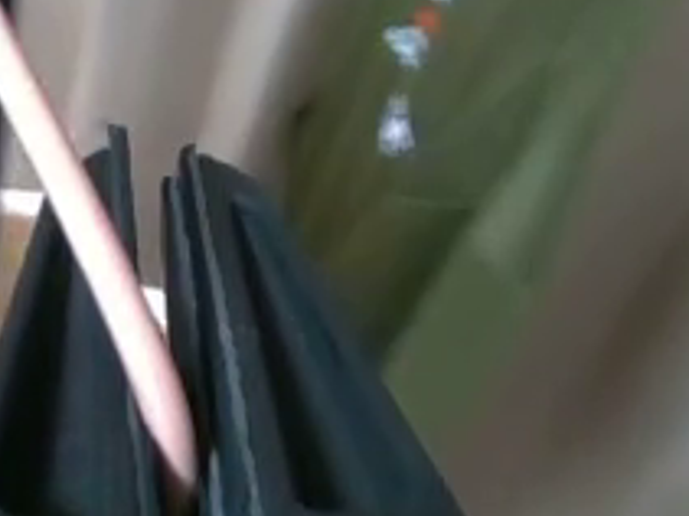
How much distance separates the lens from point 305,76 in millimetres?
842

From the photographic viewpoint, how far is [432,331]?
36.6 centimetres

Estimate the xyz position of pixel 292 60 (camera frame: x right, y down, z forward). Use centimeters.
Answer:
(-4.4, -15.6, 85.3)

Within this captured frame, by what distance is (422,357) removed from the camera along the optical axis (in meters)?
0.372

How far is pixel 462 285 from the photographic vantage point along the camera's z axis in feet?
1.149

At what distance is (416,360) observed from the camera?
0.376 metres

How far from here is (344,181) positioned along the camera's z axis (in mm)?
603

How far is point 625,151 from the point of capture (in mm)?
758

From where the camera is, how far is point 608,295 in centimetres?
84.3

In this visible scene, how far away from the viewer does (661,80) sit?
711 millimetres
